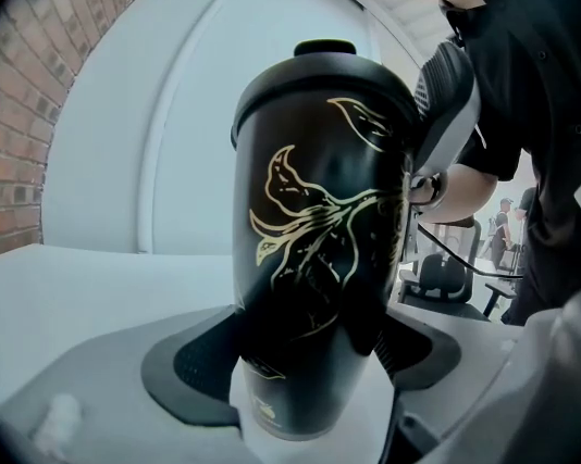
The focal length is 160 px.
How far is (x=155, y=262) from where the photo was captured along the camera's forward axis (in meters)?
0.328

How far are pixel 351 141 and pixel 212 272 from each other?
0.399 metres

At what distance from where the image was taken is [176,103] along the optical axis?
359mm

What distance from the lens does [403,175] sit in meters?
0.066

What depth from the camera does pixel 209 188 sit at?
455 mm

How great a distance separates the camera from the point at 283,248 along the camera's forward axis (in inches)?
2.71

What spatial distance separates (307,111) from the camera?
0.058 m

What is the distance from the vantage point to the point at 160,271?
11.81 inches

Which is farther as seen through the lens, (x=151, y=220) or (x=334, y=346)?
(x=151, y=220)

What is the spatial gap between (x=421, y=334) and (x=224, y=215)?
1.682 ft

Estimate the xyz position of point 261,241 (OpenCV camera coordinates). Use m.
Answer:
(-0.013, 0.004, 0.073)

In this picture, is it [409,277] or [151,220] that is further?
[409,277]

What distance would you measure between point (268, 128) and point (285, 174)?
0.023 m

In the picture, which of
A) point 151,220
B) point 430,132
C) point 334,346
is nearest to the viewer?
point 430,132

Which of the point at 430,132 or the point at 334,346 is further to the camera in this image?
the point at 334,346

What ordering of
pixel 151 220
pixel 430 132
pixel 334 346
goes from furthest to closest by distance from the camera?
pixel 151 220 > pixel 334 346 > pixel 430 132

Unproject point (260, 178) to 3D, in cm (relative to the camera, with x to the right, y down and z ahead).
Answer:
(-1.3, -2.3, 7.0)

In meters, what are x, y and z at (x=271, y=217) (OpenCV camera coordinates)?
(-0.008, -0.006, 0.069)

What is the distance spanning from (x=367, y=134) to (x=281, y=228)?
0.055 metres

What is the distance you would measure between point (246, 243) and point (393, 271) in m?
0.076

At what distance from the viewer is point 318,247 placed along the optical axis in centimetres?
6.6

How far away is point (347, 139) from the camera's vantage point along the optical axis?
59 millimetres
